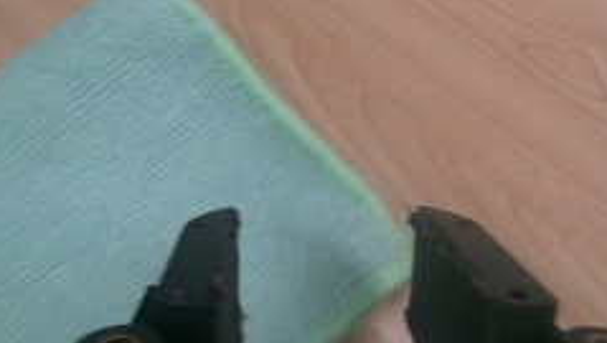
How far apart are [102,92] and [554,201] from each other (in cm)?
13.1

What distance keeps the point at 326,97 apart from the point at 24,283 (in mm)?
100

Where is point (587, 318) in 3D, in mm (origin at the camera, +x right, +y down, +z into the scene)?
(72, 38, 140)

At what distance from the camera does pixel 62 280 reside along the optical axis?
5.29 inches

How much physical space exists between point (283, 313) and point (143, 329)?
0.067 metres

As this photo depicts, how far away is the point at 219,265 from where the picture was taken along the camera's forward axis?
0.080 m

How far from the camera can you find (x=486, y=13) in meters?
0.192

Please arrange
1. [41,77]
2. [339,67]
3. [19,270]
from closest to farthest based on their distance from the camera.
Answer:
[19,270], [41,77], [339,67]

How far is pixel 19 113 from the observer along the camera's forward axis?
0.153 meters

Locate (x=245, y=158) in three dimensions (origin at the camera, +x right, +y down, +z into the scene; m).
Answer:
(-0.016, -0.003, 0.150)

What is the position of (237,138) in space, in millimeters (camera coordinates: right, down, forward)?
(-19, -9, 156)

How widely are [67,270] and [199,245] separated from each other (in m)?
0.066

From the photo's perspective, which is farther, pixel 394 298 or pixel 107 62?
pixel 107 62

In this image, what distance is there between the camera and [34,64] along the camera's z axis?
6.26 inches

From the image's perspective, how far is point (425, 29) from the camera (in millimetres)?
188

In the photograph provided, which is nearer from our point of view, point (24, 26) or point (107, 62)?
point (107, 62)

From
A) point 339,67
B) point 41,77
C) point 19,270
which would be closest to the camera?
point 19,270

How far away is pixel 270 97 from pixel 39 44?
7.1cm

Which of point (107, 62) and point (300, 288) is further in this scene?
point (107, 62)

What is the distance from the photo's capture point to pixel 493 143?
6.52 inches

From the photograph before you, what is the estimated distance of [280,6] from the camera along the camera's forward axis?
7.54 inches

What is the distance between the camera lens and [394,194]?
157mm

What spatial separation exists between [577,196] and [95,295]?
0.436 feet
